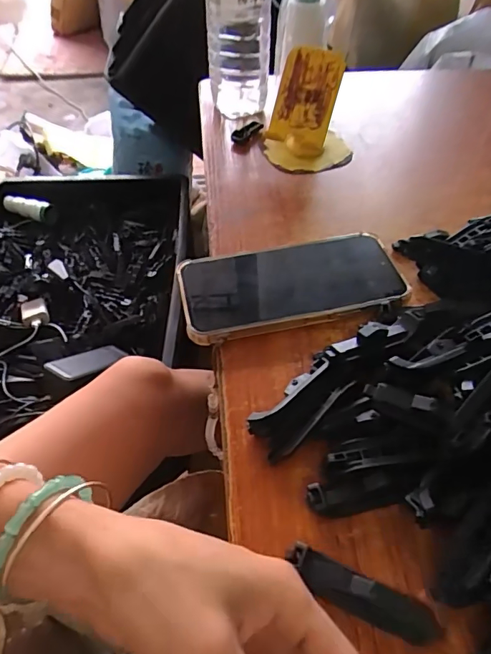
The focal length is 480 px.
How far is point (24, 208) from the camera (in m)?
0.969
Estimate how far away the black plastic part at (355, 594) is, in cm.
22.8
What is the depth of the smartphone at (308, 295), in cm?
37.0
